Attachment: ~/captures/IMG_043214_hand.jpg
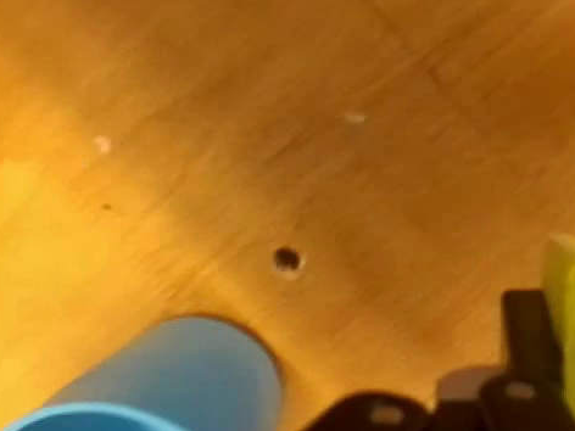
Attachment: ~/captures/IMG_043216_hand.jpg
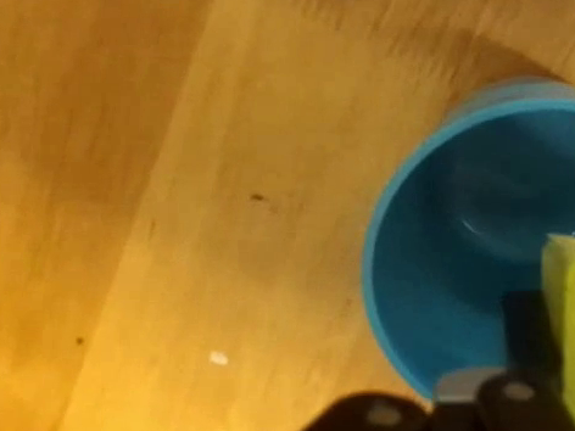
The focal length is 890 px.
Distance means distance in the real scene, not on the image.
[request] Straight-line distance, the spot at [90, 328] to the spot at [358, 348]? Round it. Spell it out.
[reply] eight centimetres
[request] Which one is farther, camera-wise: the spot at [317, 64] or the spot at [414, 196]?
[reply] the spot at [317, 64]
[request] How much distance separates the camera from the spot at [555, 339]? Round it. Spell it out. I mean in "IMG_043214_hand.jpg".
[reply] fourteen centimetres
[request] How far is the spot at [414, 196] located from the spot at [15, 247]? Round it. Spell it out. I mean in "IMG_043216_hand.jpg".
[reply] thirteen centimetres
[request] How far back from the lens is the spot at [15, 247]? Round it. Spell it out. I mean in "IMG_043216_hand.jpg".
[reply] thirty centimetres
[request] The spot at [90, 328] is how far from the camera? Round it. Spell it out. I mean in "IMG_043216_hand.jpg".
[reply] thirty centimetres
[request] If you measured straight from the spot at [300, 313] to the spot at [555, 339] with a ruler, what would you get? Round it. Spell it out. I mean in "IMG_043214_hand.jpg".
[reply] eighteen centimetres
